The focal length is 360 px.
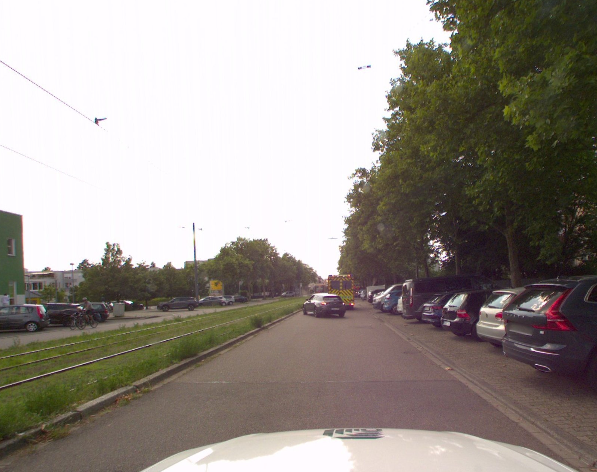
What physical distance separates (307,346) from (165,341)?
16.1 feet

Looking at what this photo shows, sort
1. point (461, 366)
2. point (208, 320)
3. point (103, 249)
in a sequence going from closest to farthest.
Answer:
point (461, 366)
point (208, 320)
point (103, 249)

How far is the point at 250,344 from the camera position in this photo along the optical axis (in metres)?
10.7

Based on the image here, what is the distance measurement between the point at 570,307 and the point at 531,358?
2.89 ft

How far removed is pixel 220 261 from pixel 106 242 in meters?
16.9

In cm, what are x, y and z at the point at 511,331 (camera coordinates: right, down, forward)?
(343, 148, 525)

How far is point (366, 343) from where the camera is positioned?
10.1 m

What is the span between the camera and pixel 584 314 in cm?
424

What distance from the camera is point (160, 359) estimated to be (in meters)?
7.74

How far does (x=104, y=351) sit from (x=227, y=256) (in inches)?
2050

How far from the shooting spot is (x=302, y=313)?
82.0 ft

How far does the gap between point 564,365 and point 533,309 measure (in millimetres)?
835

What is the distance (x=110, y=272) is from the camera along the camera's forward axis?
43819 mm

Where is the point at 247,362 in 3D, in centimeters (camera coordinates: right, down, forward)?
(-110, 276, 792)

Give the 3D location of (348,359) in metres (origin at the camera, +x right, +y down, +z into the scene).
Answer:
(1.16, 2.77, 7.87)

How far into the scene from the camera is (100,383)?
6.15 meters

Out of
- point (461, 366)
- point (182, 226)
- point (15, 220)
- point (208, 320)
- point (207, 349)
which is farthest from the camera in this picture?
point (15, 220)

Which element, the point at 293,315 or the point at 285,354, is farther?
the point at 293,315

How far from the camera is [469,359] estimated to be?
7.05 meters

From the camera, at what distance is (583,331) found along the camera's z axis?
4151 mm

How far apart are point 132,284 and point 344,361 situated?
41.6 metres

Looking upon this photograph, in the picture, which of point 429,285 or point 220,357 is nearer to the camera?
point 220,357

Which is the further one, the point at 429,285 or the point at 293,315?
the point at 293,315
